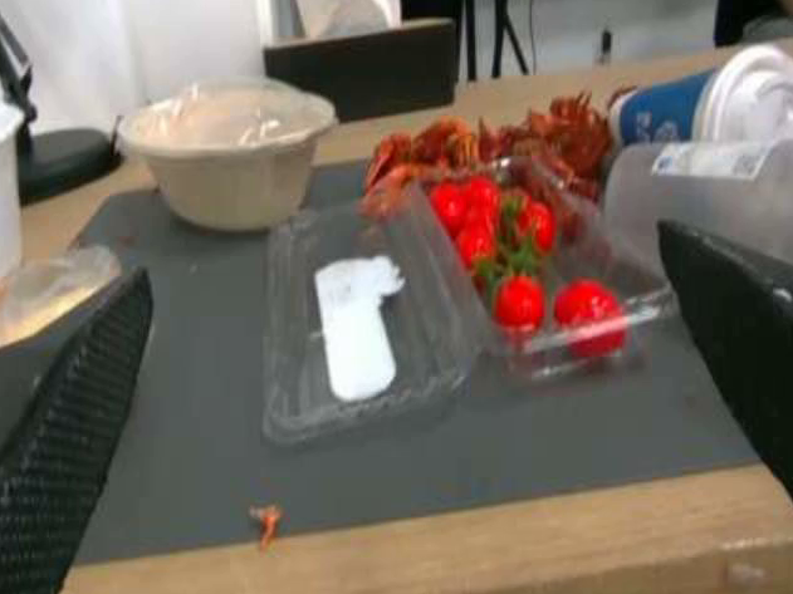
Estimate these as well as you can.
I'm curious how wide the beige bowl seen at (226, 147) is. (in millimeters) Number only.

127

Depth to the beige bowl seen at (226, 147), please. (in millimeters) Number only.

443

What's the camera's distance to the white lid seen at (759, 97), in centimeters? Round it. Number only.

38

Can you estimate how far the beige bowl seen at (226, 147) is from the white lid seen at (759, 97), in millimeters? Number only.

352

